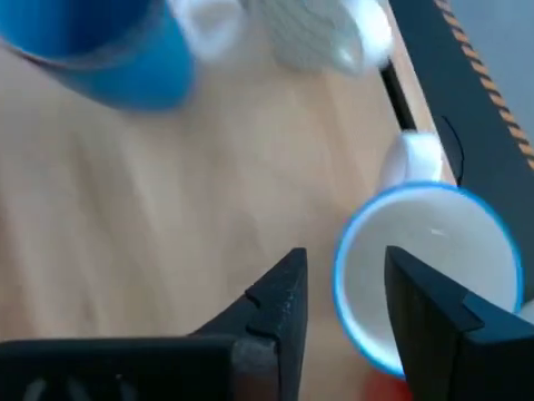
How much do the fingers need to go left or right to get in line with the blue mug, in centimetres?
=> Left: 9.9 cm
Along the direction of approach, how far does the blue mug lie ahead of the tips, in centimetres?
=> 9.4 cm
